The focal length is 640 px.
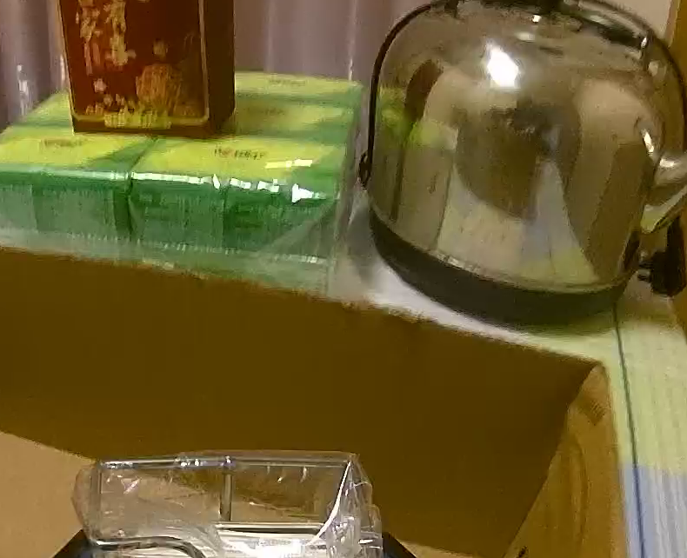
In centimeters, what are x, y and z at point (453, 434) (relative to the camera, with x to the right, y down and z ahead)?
(4.4, 6.0, 24.7)

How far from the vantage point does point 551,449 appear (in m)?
0.239

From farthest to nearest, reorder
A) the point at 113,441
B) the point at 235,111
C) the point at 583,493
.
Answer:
the point at 235,111 > the point at 113,441 > the point at 583,493

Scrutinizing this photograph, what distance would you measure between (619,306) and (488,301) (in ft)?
0.446

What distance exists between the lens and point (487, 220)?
1.412ft

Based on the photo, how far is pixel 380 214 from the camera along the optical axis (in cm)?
49.2

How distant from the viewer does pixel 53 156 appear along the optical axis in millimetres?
403

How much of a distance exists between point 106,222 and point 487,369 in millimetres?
277

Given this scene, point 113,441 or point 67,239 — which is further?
point 67,239

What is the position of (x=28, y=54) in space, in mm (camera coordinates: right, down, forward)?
(-683, -538, 1276)

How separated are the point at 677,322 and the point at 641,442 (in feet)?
0.541

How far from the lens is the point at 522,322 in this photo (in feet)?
1.489

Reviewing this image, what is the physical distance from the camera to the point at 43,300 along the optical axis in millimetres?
258

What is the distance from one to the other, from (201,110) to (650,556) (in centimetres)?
39.1

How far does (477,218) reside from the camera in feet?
1.421

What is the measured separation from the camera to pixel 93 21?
38.3 cm

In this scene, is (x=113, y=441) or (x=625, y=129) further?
(x=625, y=129)

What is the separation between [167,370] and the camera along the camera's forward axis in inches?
10.40

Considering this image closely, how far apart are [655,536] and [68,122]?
0.485m

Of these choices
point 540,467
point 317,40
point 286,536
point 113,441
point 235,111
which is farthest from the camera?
point 317,40

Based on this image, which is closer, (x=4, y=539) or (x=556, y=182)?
(x=4, y=539)

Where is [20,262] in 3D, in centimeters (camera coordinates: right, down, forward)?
(-13.7, -1.0, 25.1)

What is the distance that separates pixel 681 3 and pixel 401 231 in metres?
0.339
